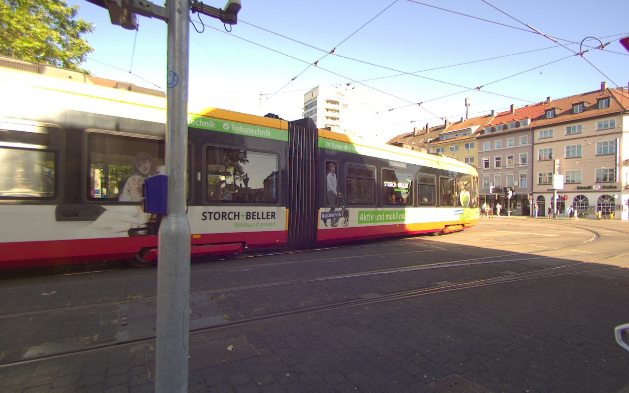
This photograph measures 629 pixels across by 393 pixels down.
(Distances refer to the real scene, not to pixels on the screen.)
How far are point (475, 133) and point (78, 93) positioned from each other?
68289 millimetres

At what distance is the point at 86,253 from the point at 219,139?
10.5 feet

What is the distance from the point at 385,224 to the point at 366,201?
116cm

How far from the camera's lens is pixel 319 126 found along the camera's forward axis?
30.8 ft

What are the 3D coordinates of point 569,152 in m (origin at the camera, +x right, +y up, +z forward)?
(39.76, 6.54, 50.29)

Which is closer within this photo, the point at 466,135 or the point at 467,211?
the point at 467,211

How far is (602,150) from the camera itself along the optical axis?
153ft

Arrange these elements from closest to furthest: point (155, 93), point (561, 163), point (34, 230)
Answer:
point (155, 93), point (34, 230), point (561, 163)

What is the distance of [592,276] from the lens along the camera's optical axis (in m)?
6.09

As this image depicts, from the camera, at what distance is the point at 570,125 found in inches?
1975

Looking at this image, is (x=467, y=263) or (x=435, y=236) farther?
(x=435, y=236)

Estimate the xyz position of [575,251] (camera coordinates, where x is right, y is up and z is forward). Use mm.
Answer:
(7340, -1494, 9054)

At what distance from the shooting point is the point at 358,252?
848 centimetres

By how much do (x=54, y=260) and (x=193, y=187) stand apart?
100.0 inches

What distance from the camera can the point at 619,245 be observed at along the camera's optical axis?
1066cm

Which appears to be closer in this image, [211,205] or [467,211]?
[211,205]

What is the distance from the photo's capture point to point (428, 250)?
28.9 feet

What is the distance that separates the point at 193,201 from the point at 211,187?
0.49 metres

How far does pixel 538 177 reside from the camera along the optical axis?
5400cm

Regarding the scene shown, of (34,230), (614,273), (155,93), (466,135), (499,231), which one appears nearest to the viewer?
(155,93)

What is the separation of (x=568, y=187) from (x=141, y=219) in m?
61.1

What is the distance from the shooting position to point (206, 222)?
22.4ft

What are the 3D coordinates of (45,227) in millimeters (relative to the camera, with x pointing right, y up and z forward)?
(-4364, -490, 5288)
